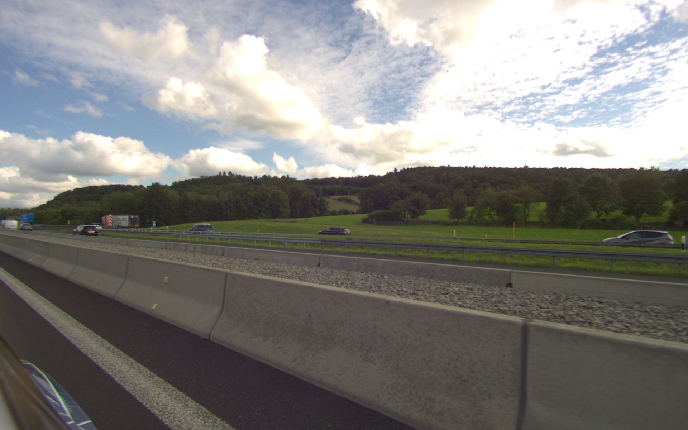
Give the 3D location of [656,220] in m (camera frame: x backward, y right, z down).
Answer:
(-76.79, 68.27, 1.36)

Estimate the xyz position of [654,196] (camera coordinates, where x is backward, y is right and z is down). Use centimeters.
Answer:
(-6945, 6137, -332)

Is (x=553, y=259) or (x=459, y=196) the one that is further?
(x=459, y=196)

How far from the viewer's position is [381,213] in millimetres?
78809

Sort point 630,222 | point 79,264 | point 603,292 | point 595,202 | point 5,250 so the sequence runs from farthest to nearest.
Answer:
point 595,202 > point 630,222 > point 5,250 > point 79,264 > point 603,292

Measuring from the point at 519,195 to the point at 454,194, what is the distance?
1237 centimetres

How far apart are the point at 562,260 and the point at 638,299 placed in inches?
638

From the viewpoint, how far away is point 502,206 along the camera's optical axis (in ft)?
235

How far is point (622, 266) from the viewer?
16050mm

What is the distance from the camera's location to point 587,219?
6633cm

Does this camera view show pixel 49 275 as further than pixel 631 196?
No

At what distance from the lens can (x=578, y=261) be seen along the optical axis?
17382 mm

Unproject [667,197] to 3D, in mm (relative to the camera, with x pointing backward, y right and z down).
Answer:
(-68067, 62484, -3063)

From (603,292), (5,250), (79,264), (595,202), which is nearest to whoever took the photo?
(603,292)

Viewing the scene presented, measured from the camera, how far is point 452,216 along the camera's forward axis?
7629 centimetres

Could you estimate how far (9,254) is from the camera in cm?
1565

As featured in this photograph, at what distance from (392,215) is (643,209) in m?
48.2

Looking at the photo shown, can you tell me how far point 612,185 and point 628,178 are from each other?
4754 mm

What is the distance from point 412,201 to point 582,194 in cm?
3421

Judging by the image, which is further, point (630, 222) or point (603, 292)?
point (630, 222)

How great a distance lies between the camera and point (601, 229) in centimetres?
6602

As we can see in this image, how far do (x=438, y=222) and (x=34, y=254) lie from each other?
72681mm

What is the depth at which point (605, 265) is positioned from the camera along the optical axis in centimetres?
1666
